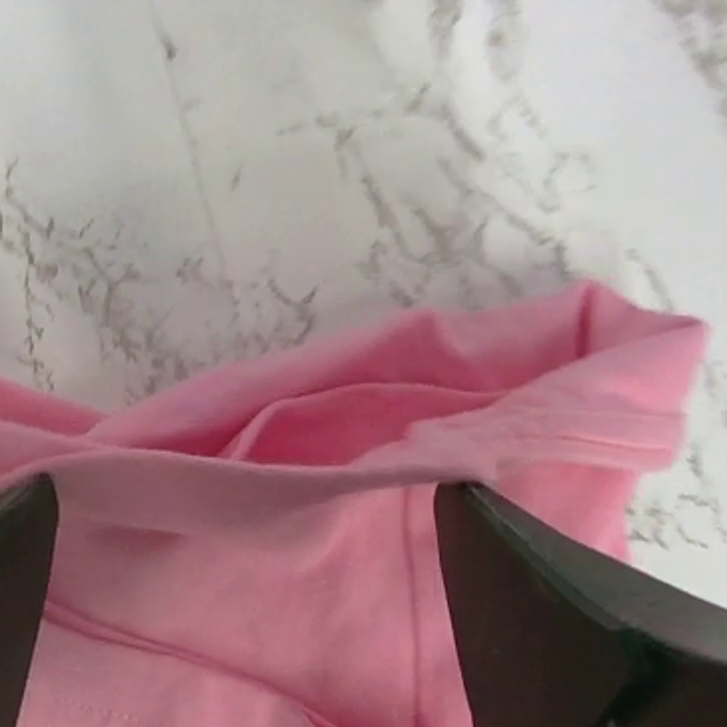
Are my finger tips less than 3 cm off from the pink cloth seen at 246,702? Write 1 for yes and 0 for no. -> 0
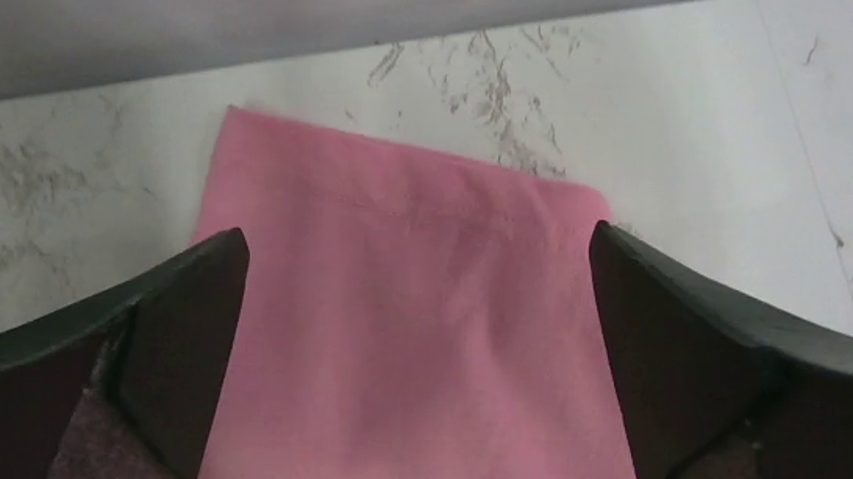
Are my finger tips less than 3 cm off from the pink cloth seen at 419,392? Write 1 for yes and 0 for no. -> 0
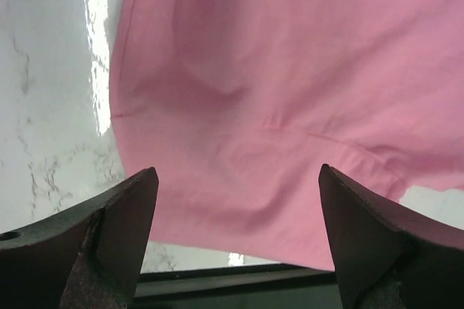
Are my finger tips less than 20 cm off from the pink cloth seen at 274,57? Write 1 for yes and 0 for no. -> 1
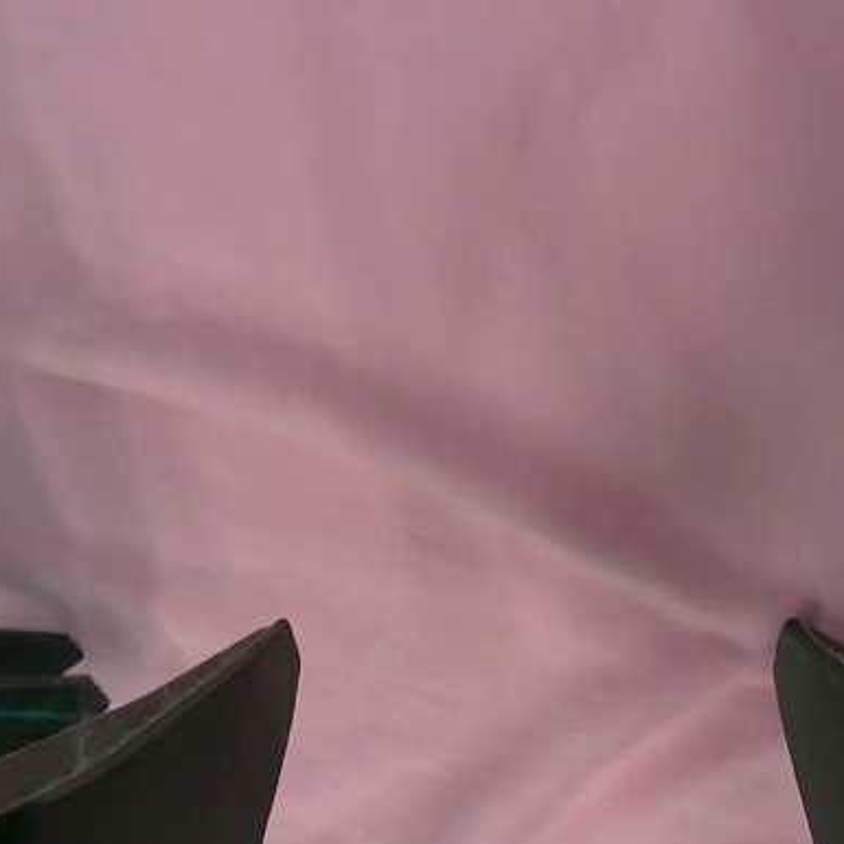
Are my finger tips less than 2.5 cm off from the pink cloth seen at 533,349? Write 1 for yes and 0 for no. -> 0
